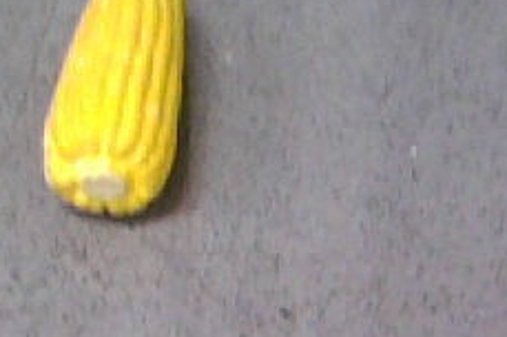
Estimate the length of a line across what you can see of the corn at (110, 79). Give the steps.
Physical size ≈ 4.8 cm
Edges: (60, 75), (179, 86)
Apparent size = √((179 - 60)² + (86 - 75)²) = 120 px
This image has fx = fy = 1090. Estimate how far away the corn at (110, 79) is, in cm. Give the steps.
Depth = focal length · physical size / apparent size = 1090 · 4.8 / 120 = 43.6 cm
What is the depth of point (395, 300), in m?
0.41
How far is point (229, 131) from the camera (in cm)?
48.5
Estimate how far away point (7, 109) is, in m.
0.49
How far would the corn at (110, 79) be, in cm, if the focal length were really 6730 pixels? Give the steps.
Depth = focal length · physical size / apparent size = 6730 · 4.8 / 120 = 269.2 cm
